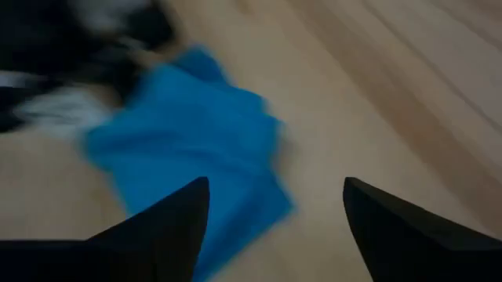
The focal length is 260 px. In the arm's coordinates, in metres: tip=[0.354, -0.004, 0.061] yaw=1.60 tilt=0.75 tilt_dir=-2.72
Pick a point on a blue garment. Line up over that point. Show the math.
Blue garment: at (188, 149)
Going straight down, the gripper lands at: (306, 202)
Error right in the image ≈ -0.091 m
Error up in the image ≈ 0.044 m
Image right, in the arm's axes = (cos(yaw), sin(yaw)) = (cos(1.60), sin(1.60)) = (-0.029, 1.000)
Image up, in the arm's axes = (-sin(yaw), cos(yaw)) = (-1.000, -0.029)
Move = error right × image right + error up × image up = -0.091 × (-0.029, 1.000) + 0.044 × (-1.000, -0.029) = (-0.041, -0.092) m
New position = tip + move = (0.354, -0.004) + (-0.041, -0.092) = (0.313, -0.096) m
Length of the move = √((-0.041)² + (-0.092)²) = 0.101 m
Lined up already (within 0.02 m)? 0.101 ≥ 0.02, so no
